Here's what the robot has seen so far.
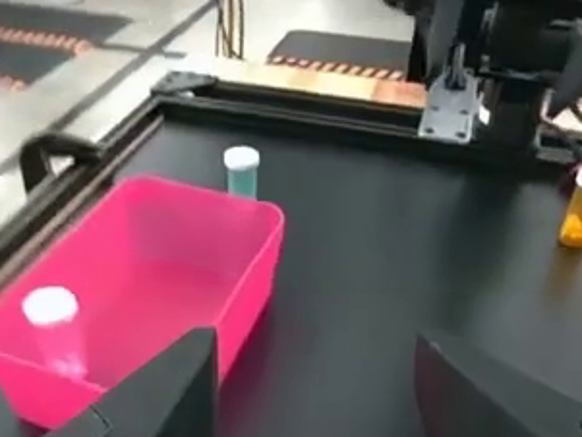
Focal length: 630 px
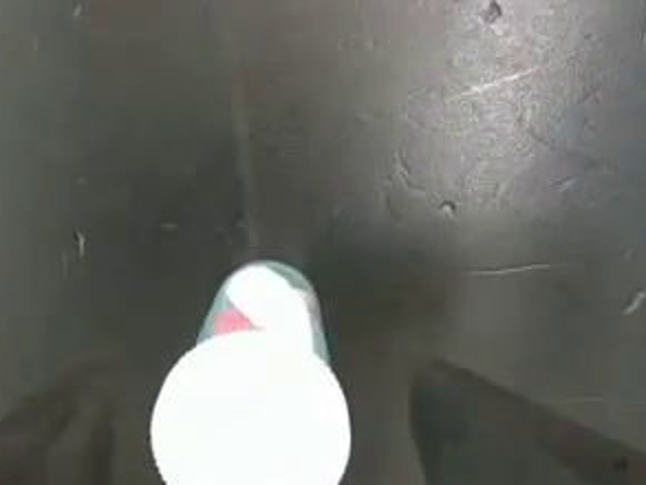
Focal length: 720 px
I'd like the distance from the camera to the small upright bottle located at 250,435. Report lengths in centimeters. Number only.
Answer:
9.9
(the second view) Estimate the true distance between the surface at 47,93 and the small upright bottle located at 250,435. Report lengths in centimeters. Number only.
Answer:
8.9
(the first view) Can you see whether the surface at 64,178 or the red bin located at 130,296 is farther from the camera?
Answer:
surface at 64,178
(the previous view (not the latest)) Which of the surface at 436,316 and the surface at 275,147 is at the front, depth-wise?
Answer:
surface at 436,316
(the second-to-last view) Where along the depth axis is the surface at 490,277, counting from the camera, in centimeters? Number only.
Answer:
48.3
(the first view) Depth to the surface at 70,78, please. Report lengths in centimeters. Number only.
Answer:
277.4
